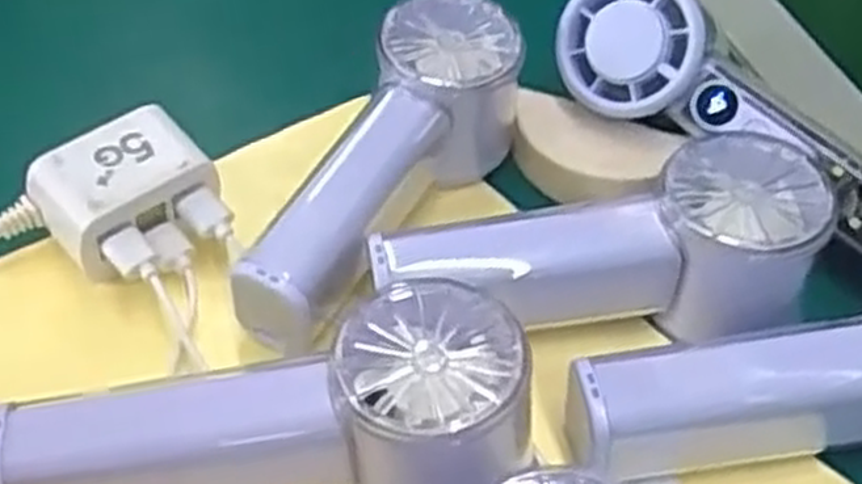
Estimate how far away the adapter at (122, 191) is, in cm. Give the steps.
Edge pixels: (55, 239), (183, 129)
True span ≈ 6.1 cm
Apparent span = √((183 - 55)² + (239 - 129)²) = 169 px
Focal length ≈ 1030 px
Depth = focal length × true span / apparent span = 1030 × 6.1 / 169 = 37.2 cm
